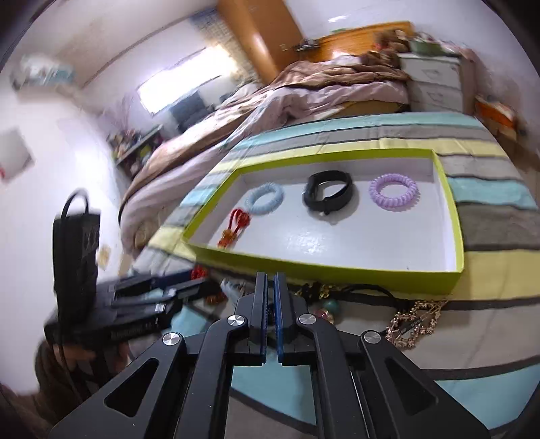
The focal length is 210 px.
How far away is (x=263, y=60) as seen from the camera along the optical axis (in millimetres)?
1908

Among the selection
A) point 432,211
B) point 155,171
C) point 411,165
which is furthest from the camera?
point 155,171

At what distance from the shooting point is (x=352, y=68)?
3.236 feet

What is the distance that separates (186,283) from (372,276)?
0.505 ft

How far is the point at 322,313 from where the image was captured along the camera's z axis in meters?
0.132

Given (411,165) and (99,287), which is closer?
(99,287)

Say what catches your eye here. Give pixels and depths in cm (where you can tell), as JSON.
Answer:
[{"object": "blue coil hair tie", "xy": [264, 198]}, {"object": "purple coil tie", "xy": [393, 191]}, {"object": "green box", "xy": [338, 270], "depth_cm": 13.2}, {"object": "black band", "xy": [328, 193]}, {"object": "red knotted charm", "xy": [233, 225], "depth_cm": 26.7}, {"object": "gold chain", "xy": [415, 323]}]

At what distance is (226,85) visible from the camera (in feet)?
7.925

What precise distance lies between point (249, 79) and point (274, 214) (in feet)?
9.502

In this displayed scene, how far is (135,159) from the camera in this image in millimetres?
2211

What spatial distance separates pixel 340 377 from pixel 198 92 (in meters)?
2.979

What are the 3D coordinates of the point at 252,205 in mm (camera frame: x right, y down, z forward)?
(-20, -28, 270)

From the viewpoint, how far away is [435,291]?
0.105 metres

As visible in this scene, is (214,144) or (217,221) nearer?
(217,221)

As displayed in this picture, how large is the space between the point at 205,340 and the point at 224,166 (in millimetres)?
421

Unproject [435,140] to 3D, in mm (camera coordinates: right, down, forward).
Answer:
(251, -130, 216)

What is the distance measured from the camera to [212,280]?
188mm

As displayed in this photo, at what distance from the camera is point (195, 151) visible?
85.0cm
